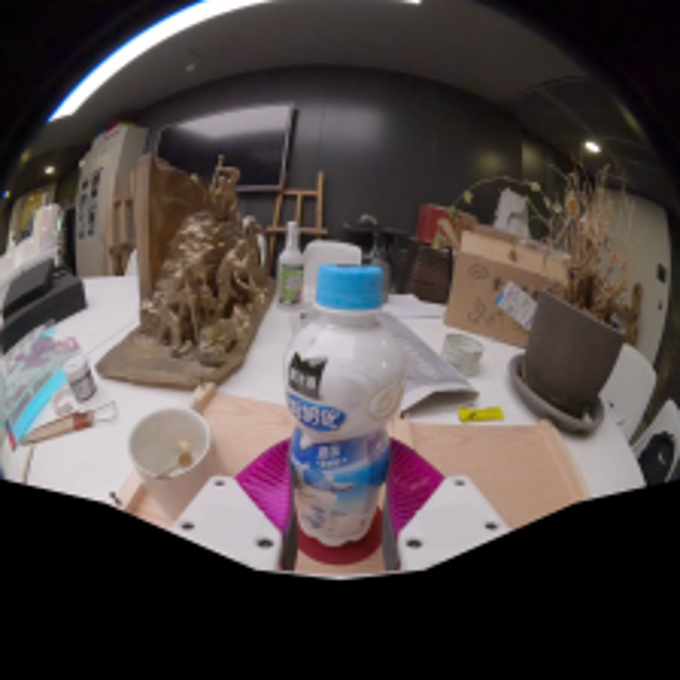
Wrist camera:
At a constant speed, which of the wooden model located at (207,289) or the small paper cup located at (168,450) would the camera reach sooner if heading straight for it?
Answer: the small paper cup
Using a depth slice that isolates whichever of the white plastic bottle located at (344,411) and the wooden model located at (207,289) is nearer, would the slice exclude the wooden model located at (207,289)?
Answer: yes
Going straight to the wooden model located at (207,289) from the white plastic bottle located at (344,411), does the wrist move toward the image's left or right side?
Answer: left
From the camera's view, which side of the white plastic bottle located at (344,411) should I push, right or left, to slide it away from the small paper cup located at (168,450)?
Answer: left
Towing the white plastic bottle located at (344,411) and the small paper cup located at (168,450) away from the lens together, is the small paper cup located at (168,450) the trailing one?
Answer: no
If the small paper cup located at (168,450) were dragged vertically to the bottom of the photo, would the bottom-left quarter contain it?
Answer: yes
